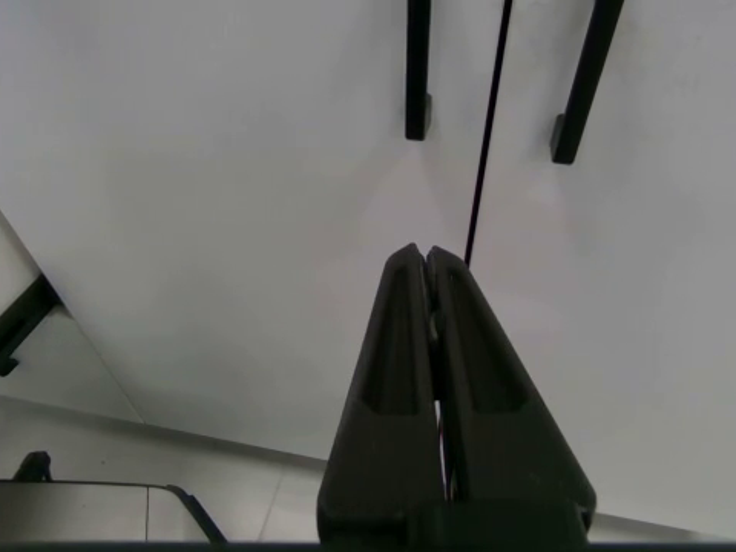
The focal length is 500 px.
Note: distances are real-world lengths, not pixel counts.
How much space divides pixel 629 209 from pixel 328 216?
191 mm

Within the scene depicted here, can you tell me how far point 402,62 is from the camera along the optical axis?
0.258 meters

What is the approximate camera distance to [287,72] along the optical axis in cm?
27.6

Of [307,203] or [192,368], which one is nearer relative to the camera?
[307,203]

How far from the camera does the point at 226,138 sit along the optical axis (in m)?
0.318

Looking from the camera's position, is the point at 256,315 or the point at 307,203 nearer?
the point at 307,203

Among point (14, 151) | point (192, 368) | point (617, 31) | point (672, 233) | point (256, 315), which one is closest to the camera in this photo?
point (617, 31)

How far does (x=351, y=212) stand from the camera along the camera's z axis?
1.108ft

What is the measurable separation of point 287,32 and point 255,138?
0.238 ft

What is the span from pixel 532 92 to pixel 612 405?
30.2 centimetres

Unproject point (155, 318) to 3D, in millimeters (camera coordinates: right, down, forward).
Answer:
(-206, 41, 489)

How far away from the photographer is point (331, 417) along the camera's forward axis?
559 mm

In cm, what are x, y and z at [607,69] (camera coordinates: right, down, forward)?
(11.6, -10.0, 23.5)

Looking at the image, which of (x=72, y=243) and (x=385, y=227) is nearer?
(x=385, y=227)

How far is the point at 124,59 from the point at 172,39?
3.7cm

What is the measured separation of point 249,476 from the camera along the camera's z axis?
67.5 centimetres

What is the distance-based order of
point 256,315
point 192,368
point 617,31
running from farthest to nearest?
point 192,368 → point 256,315 → point 617,31

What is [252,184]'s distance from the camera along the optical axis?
341 millimetres

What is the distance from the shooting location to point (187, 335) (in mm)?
497

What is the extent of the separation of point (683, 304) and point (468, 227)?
0.158 metres

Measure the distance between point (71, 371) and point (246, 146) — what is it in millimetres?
464

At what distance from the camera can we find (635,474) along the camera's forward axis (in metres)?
0.500

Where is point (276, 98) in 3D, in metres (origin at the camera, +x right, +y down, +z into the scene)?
(-0.053, -0.102, 0.289)
